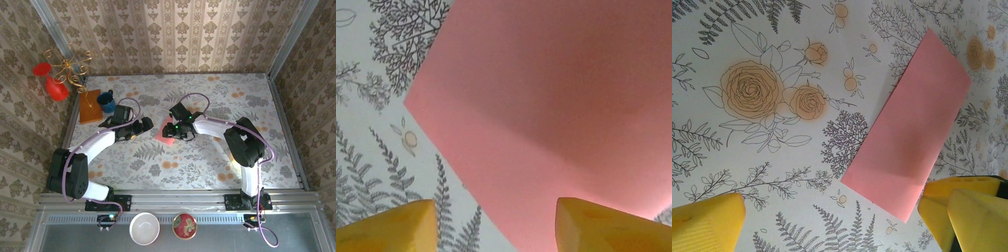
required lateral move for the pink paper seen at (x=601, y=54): right
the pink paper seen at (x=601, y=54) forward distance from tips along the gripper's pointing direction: 2.4 cm
